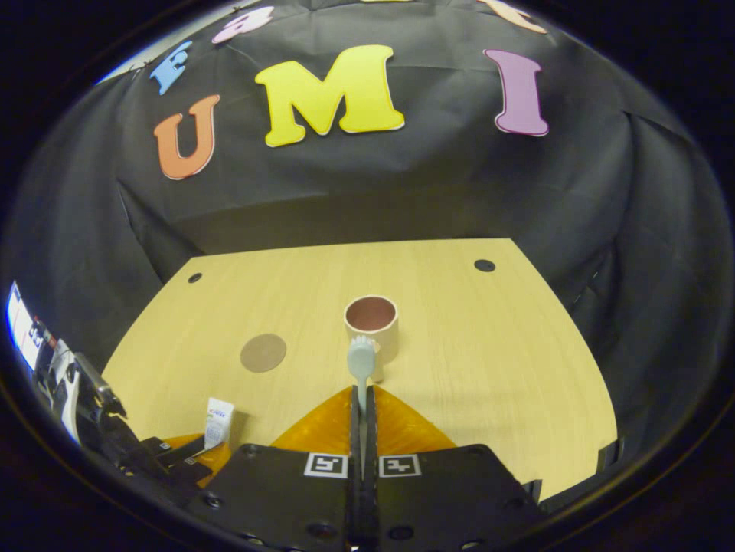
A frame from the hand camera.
How far is the surface at (448, 234) to the surface at (354, 297)?
About 357 mm

Camera-wise, the surface at (306, 375) or the surface at (448, 234), which is closer?
The surface at (306, 375)

What is the distance between the surface at (413, 320) and the surface at (453, 259), measured point to point?
About 254 mm

Say how far the surface at (306, 375) is from the surface at (351, 194).
About 491 mm

Tell me the distance from the camera to the surface at (453, 259).
About 599 mm

Depth check: which is nearer the camera, the surface at (413, 320) or the surface at (354, 297)?
The surface at (413, 320)

What's the depth to the surface at (248, 234)?
About 694 mm

